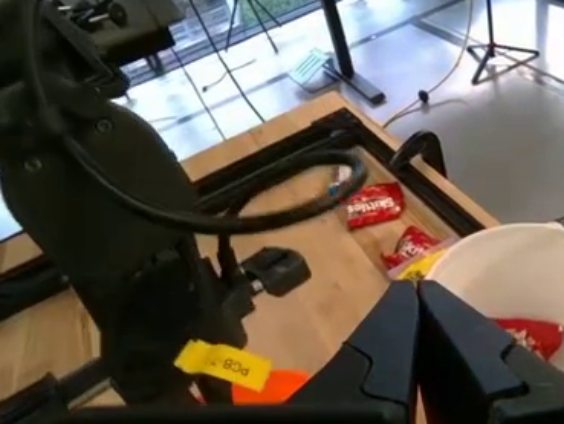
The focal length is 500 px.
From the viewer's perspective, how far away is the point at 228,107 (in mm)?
2970

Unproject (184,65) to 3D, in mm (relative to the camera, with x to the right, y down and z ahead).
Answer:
(-669, -1036, 3685)

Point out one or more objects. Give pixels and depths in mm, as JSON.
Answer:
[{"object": "white cup", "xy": [546, 271], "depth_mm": 357}]

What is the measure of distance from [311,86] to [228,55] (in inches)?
38.63

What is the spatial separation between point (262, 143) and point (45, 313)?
1.205ft

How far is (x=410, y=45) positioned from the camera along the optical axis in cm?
290.3

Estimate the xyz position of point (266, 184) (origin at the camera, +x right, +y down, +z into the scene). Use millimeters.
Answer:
(-18, -38, 697)

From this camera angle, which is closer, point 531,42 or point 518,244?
point 518,244

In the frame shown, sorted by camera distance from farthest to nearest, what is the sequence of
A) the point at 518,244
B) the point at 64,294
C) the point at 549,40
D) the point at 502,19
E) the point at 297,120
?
the point at 502,19 > the point at 549,40 > the point at 297,120 > the point at 64,294 > the point at 518,244

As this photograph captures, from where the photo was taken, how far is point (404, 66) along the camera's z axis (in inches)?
107.36

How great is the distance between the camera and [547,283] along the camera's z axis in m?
0.36

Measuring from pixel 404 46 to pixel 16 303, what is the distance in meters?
2.71

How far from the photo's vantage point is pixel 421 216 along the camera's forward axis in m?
0.56

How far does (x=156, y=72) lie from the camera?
3.67 m

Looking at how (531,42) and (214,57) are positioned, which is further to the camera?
(214,57)

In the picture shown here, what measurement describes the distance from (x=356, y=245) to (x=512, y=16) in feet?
9.34

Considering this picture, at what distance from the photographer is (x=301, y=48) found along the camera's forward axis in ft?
10.74

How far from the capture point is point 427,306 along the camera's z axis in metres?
0.09
